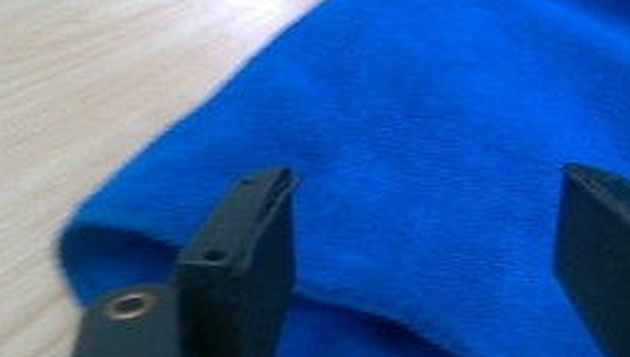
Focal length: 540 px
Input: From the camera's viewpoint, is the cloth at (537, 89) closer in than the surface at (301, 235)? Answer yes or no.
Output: no
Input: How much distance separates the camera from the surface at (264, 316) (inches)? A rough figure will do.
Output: approx. 3 in
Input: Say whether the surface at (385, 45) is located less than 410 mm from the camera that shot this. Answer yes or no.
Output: yes
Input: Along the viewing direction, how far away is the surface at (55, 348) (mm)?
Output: approx. 143 mm
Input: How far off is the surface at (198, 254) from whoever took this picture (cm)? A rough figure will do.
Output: approx. 7 cm
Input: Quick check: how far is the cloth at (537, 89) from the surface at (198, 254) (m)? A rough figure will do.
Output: approx. 0.14 m
